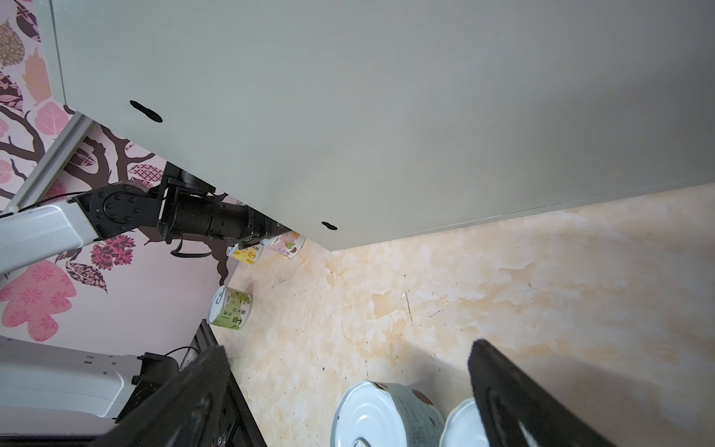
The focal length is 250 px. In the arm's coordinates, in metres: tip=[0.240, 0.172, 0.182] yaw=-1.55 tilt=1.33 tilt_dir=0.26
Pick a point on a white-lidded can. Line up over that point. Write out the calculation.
White-lidded can: at (385, 415)
Spot straight below the gripper: (469, 397)
Offset right in the picture ≈ -0.065 m
Offset up in the picture ≈ -0.003 m
Picture right, in the arm's axes = (cos(yaw), sin(yaw)) = (cos(-1.55), sin(-1.55)) = (0.021, -1.000)
Picture up, in the arm's axes = (-sin(yaw), cos(yaw)) = (1.000, 0.021)
Move = offset right × picture right + offset up × picture up = -0.065 × (0.021, -1.000) + (-0.003) × (1.000, 0.021) = (-0.004, 0.065) m
Target = tip + move = (0.240, 0.172) + (-0.004, 0.065) = (0.236, 0.237) m
Length of the move = √((-0.004)² + 0.065²) = 0.065 m
Lined up before moving (within 0.02 m)? 0.065 ≥ 0.02, so no
